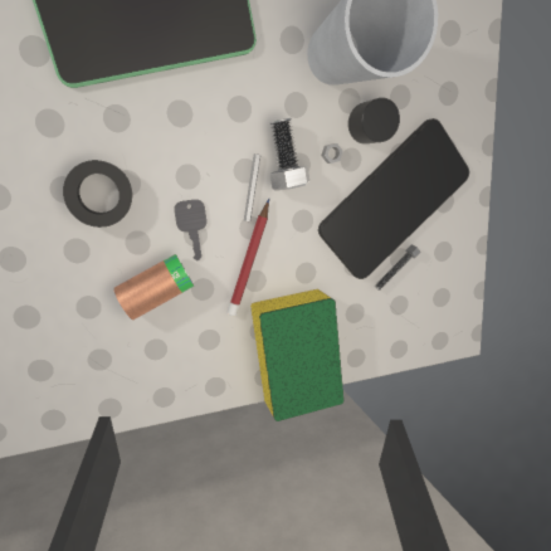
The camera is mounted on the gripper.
Input: Estimate how much forward motion is left before the fingertips draw level with the roll of tape at pixel (79, 205).
A) 41.4 centimeters B) 67.7 centimeters C) 110.6 centimeters D) 25.4 centimeters
Output: D
Input: How much more must the gripper move forward for its fingers to be level with the key at pixel (191, 222)?
A) 55.0 centimeters B) 28.5 centimeters
Output: B
Input: how far from the battery at pixel (152, 287) are the gripper tips right now
A) 26.6 centimeters B) 12.3 centimeters
Output: A
Input: From the tips of the fingers, how far is it to the driver bit at pixel (252, 188)?
A) 30.5 centimeters B) 60.5 centimeters
Output: A
Input: how far sideways is the cup at pixel (376, 34) from the tool tip
A) left: 10.2 centimeters B) right: 10.2 centimeters
Output: B
Input: The sponge at pixel (298, 352): nearer than 13 centimeters to the end effector's fingertips?
A) No B) Yes
Output: A
